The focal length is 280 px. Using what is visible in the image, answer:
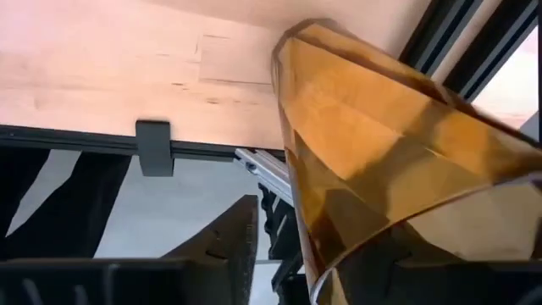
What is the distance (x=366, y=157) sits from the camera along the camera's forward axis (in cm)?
9.8

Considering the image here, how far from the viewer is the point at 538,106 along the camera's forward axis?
0.250 meters

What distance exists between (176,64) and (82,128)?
0.089 metres

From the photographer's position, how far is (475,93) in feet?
0.701

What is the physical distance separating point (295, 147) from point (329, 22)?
0.316 feet

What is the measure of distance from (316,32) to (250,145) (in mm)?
111

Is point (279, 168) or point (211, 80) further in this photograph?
point (279, 168)

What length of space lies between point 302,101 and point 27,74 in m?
0.173

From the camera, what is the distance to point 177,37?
17.0cm

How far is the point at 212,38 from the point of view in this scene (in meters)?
0.174

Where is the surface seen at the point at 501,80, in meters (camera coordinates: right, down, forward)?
(0.190, -0.060, 0.221)

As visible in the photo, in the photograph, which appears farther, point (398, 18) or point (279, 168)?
point (279, 168)

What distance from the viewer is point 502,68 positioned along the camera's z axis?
0.212 metres

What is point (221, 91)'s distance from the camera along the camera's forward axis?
0.655 ft

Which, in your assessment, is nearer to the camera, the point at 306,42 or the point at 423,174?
the point at 423,174

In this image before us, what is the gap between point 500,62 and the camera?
198mm

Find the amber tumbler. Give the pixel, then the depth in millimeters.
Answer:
[398, 152], 92 millimeters

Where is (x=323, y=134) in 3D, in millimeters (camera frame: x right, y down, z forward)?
(23, -8, 115)
